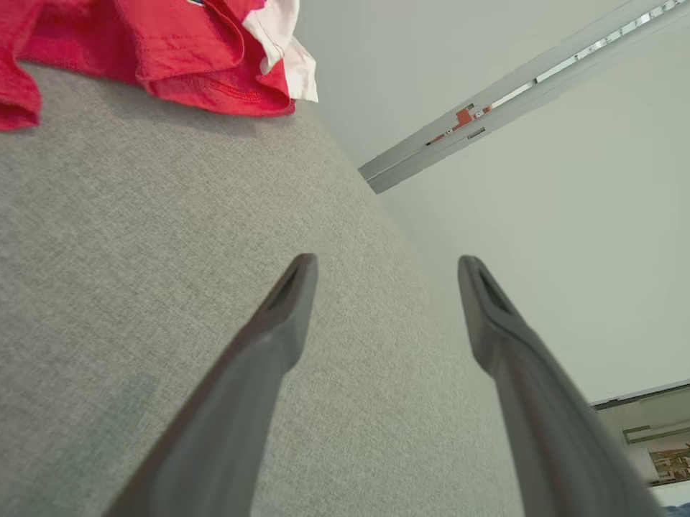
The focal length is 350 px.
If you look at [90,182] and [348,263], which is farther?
[348,263]

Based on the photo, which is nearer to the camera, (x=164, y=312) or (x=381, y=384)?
(x=164, y=312)

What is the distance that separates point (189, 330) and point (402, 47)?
0.59 m

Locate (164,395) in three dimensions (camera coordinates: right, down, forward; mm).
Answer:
(-74, 57, 151)

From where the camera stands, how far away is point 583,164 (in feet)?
2.04

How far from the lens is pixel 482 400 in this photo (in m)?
0.40

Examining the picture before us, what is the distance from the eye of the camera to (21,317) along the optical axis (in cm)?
12.7

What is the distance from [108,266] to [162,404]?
62 millimetres

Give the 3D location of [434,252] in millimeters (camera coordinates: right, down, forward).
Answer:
(213, -15, 816)

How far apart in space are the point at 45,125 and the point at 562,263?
0.88 meters

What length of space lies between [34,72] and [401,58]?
21.80 inches

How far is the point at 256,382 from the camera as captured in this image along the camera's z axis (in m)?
0.07

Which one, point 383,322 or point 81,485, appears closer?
point 81,485

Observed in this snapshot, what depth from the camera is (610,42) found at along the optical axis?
49.5 centimetres

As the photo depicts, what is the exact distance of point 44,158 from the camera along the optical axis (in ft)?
0.49

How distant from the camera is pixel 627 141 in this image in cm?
57.8

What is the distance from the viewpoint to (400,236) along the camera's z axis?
42.1 centimetres
